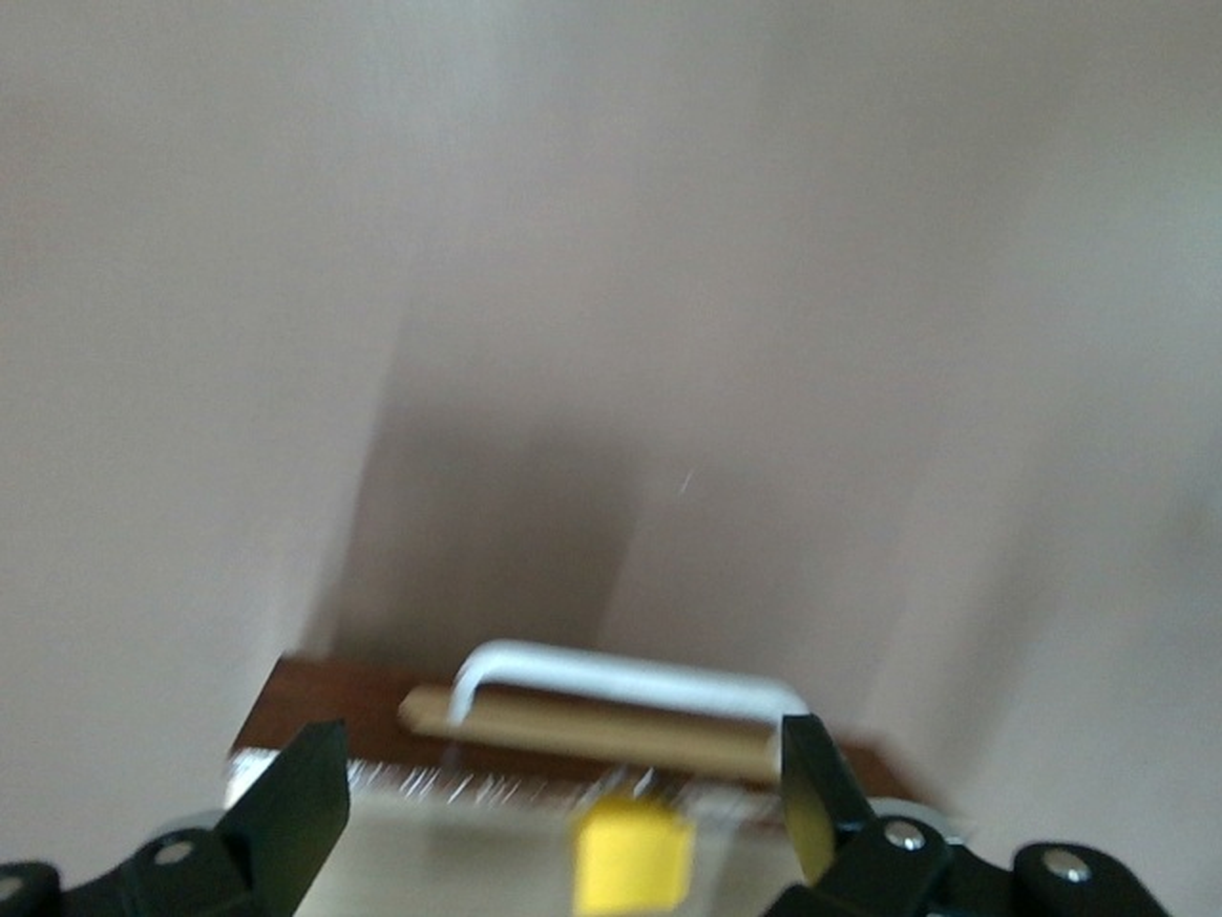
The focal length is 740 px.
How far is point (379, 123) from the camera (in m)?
0.382
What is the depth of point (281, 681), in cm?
31.7
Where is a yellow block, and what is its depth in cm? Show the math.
Location: (634, 845)
Edges: (574, 855), (691, 858)
Span in pixels = sqrt((691 - 574)**2 + (858 - 855)**2) = 117 px
Real span ~ 5.1 cm
Depth = focal length * real span / span in pixels = 740 * 5.1 / 117 = 32.3 cm
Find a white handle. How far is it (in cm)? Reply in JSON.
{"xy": [583, 673], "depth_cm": 32.8}
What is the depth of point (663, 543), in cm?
47.8
